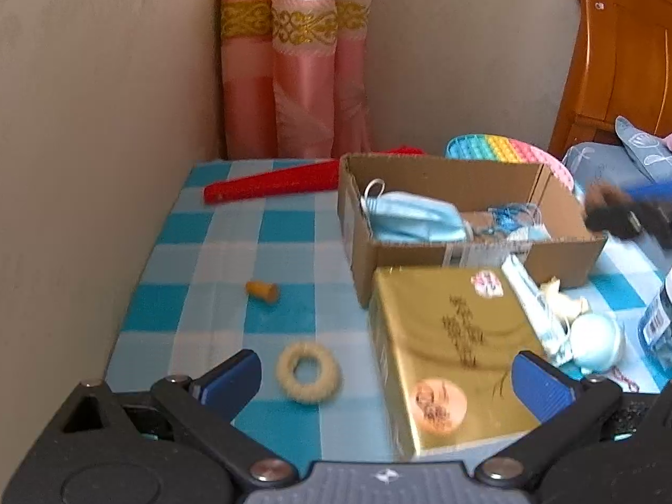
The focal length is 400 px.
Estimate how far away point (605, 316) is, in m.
0.261
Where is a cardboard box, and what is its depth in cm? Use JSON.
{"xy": [474, 186], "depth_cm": 40.2}
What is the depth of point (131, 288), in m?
0.284
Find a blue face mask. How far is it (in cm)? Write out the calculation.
Location: (398, 217)
Endpoints: (361, 204), (466, 239)
Size in the image = √((466 − 361)² + (239 − 204)²) = 111 px
Real size ≈ 8.3 cm
Distance = focal length × real size / size in the image = 400 × 8.3 / 111 = 29.9 cm
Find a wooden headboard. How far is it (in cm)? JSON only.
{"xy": [656, 59], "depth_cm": 92.3}
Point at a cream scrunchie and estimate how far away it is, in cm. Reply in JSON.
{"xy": [310, 393], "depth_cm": 23.3}
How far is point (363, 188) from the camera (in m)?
0.376
